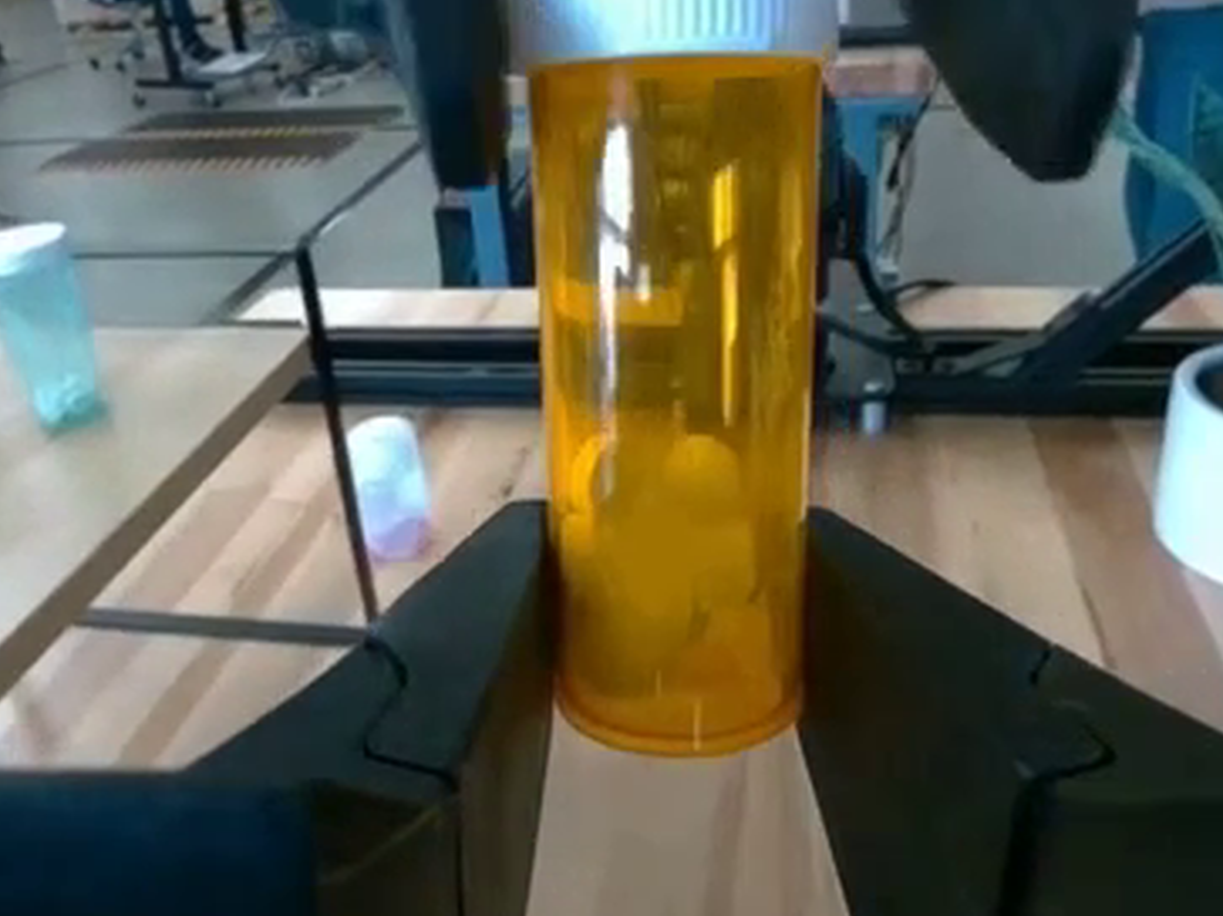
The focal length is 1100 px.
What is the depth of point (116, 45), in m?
5.491
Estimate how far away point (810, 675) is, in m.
0.095
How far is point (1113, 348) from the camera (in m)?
0.617
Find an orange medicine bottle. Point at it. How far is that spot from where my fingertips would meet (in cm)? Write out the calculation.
Where the fingertips would meet: at (688, 560), depth ~ 11.0 cm
Orange medicine bottle: at (675, 395), depth ~ 8.9 cm
Ahead = object depth - fingertip depth = 8.9 - 11.0 = -2.1 cm
Right of the fingertips ~ -0.3 cm
Down from the fingertips ~ -1.7 cm
Straight-line distance = sqrt(ahead**2 + right**2 + down**2) = sqrt((-2.1)**2 + (-0.3)**2 + (-1.7)**2) = 2.7 cm
